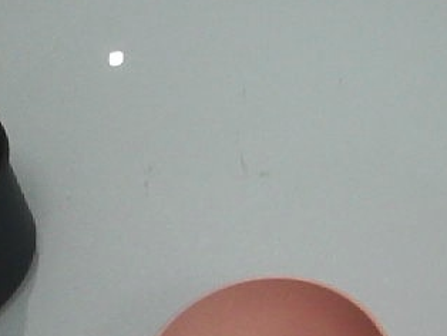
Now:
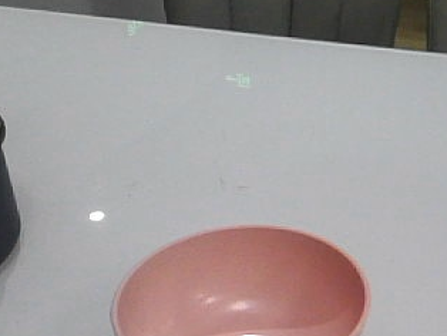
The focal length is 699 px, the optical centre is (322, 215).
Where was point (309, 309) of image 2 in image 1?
out of view
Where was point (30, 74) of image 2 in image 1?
[29, 0]
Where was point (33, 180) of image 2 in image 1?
[44, 160]
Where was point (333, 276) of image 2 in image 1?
out of view
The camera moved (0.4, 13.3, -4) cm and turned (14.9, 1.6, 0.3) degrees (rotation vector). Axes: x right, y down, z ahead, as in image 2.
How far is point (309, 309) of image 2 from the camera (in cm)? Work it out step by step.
Match in image 1: out of view, so can't triangulate
Depth ≈ 41.5 cm
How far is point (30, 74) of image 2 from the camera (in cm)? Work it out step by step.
Match in image 1: (29, 0)
Lens distortion: small
Without the rotation = (29, 0) rotated by (-14.9, -1.6, -0.3) degrees = (18, 188)
Parallax in y = 188 - 74 = 114 px
Pixels from centre = 188 - 215 = -27 px
Depth = (focal length * move down - pixels from centre * move ahead) / parallax = (699 * 13.3 - (-27) * (-4)) / 114 = (9296.7 - 108) / 114 = 9188.7 / 114 = 80.6 cm
